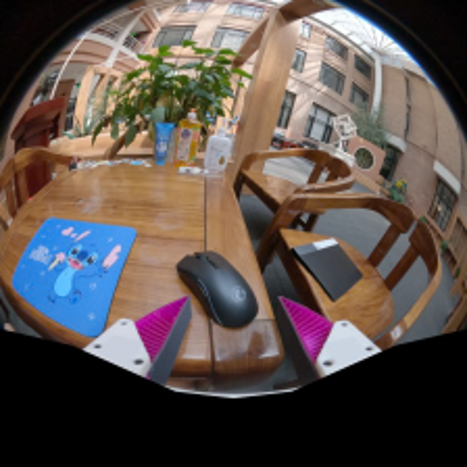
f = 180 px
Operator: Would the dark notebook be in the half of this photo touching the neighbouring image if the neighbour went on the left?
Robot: no
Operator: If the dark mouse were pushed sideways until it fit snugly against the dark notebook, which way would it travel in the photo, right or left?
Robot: right
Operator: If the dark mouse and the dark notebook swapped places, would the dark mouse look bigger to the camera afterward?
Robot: no
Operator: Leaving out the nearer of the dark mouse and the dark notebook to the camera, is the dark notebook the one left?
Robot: yes
